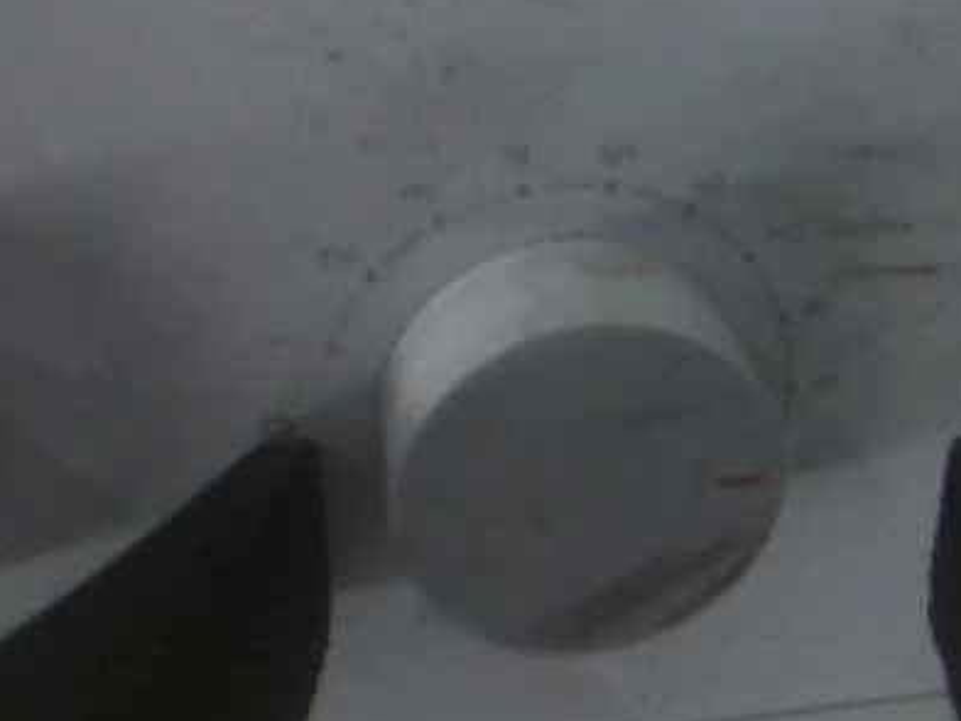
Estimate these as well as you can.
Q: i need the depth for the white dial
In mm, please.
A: 109 mm
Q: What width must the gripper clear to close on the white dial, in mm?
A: 37 mm
